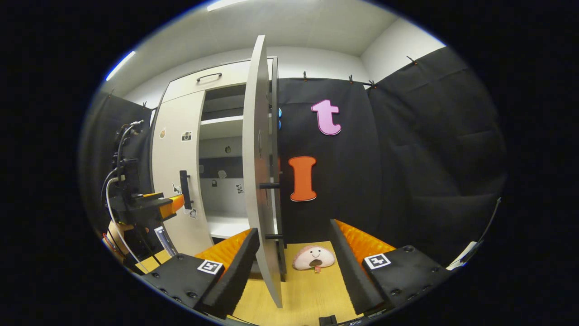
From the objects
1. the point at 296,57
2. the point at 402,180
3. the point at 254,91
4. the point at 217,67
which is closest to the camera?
the point at 254,91

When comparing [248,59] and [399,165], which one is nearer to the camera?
[248,59]

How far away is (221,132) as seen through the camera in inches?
23.05

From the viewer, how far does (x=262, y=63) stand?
0.222 meters

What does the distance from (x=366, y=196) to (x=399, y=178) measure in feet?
0.957

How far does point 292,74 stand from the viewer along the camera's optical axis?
107.1cm

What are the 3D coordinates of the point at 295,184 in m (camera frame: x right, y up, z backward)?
(0.033, -0.133, -0.911)

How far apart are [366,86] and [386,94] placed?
251 mm

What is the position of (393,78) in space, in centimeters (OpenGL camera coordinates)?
(77.6, 75.3, -67.4)

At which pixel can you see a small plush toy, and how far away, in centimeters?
(313, 257), 59.5 centimeters

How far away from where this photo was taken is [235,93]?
498 mm

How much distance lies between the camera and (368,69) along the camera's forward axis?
48.41 inches

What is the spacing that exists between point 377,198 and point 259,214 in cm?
104.3

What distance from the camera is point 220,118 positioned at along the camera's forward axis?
0.420 m

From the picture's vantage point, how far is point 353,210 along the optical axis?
927 mm

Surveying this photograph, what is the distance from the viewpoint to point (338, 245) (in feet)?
0.344

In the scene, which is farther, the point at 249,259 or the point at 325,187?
the point at 325,187

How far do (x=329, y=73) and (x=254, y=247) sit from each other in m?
1.574

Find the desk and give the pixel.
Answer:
(307, 294)
